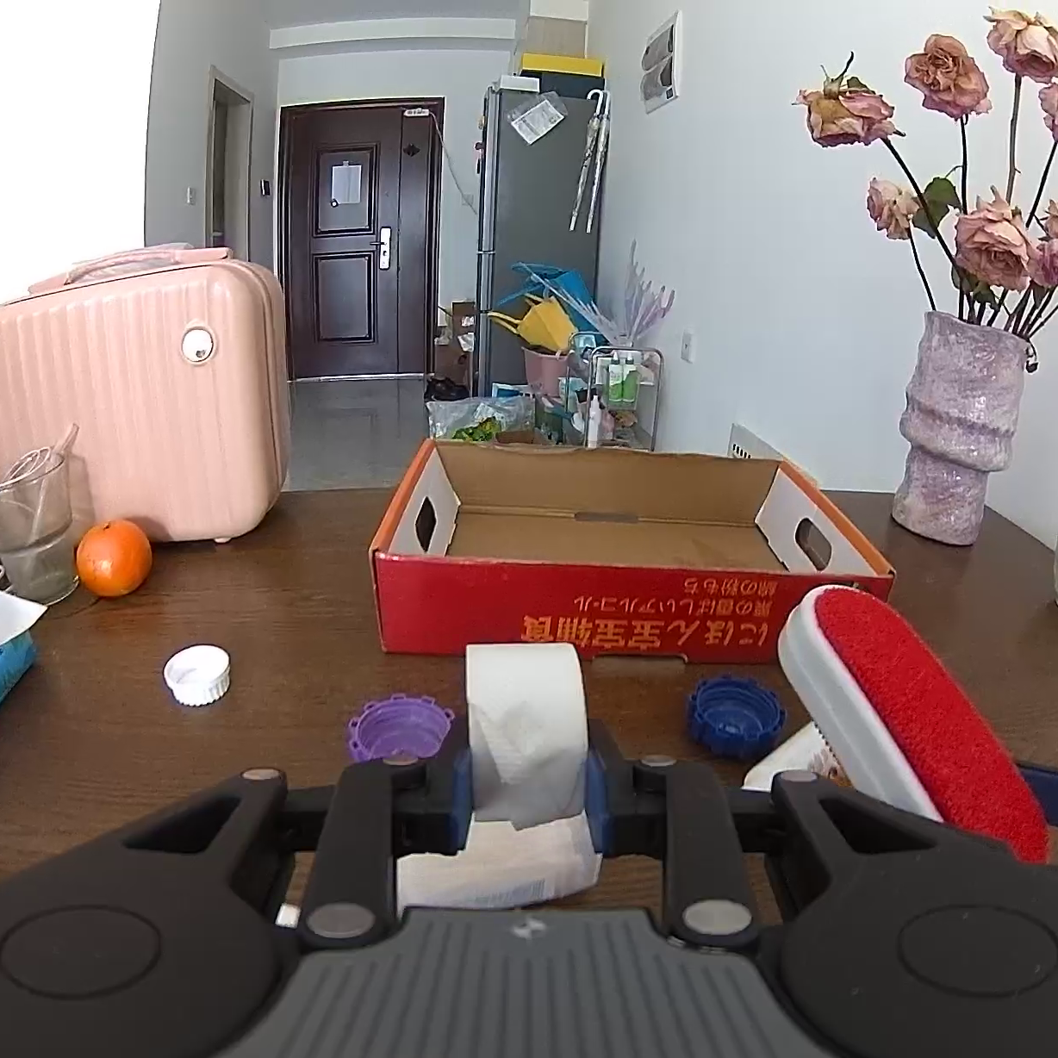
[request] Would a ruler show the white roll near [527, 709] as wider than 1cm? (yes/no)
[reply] Yes.
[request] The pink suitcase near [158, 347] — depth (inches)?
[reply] 16.1in.
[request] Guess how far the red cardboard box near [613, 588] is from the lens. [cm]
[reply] 36.7cm.
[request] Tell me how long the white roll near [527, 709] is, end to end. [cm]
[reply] 4.1cm.
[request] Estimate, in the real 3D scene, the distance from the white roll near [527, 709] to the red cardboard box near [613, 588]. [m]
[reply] 0.241m.
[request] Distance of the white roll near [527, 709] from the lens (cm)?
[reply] 13.1cm.
